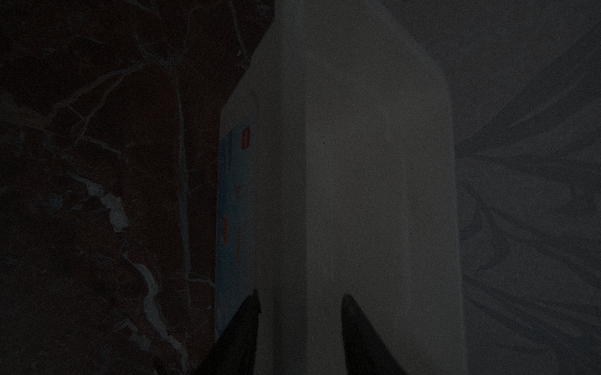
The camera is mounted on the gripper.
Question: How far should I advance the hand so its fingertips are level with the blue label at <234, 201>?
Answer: 9.7 cm

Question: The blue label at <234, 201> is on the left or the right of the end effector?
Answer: left

